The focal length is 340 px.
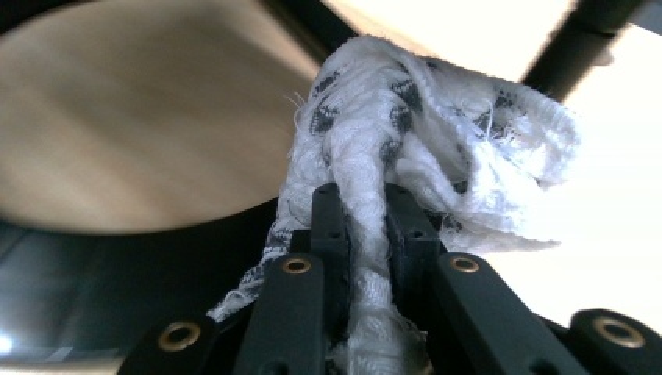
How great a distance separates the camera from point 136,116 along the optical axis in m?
0.154

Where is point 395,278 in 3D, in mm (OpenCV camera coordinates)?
(15, 20, 75)

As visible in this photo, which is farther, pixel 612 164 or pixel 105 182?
pixel 612 164

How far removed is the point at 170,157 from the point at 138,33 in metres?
0.098

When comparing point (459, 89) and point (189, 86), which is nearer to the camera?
point (459, 89)

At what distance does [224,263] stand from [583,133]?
0.346 ft

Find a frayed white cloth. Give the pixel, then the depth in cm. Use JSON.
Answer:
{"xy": [406, 149], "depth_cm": 9.4}

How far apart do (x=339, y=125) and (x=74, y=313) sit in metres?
0.100

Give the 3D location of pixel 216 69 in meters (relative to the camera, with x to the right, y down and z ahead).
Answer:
(-0.061, -0.063, 0.182)

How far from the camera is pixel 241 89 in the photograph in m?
0.175

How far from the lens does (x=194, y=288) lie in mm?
95

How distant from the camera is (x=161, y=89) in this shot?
167mm

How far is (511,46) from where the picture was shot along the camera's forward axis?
0.760 feet

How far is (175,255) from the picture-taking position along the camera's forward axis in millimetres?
118

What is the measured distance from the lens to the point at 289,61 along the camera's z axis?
0.193m

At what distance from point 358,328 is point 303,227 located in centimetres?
3.3

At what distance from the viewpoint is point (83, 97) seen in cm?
15.8

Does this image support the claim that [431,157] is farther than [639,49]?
No
